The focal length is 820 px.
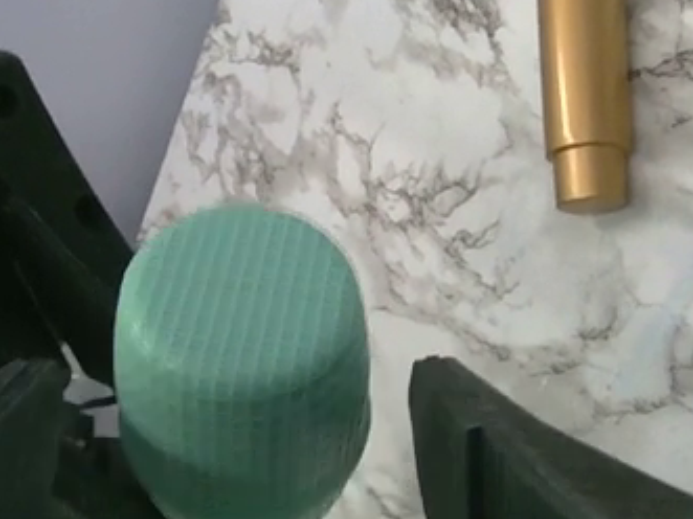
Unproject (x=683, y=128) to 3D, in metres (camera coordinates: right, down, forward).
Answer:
(0.122, -0.047, 0.310)

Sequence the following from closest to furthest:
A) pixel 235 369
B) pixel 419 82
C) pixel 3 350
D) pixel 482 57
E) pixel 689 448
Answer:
pixel 235 369
pixel 3 350
pixel 689 448
pixel 482 57
pixel 419 82

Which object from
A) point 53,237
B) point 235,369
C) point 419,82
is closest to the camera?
point 235,369

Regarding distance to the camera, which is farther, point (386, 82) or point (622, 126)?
point (386, 82)

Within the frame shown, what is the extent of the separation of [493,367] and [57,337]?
206 mm

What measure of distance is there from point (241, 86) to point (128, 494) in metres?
0.485

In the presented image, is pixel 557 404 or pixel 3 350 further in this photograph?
pixel 557 404

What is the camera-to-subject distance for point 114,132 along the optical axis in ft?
2.442

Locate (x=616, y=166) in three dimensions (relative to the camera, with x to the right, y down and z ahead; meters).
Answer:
(0.098, -0.034, 0.312)

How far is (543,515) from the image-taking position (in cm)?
7.9

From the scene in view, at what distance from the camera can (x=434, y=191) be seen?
0.418 m

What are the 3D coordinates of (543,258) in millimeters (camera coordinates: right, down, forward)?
(81, 0, 353)

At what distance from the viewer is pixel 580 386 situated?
0.326 meters

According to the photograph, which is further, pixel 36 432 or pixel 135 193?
pixel 135 193

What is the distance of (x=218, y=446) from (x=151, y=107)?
67.1 cm

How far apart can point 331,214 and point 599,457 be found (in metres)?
0.401

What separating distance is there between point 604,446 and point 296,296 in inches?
8.95

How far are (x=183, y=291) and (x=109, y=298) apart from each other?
0.253 ft

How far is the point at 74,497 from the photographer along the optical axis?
6.53 inches

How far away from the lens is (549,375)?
0.339m

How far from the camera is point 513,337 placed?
1.176 feet

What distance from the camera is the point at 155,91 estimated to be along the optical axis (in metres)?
0.744

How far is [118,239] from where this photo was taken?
19.4 cm
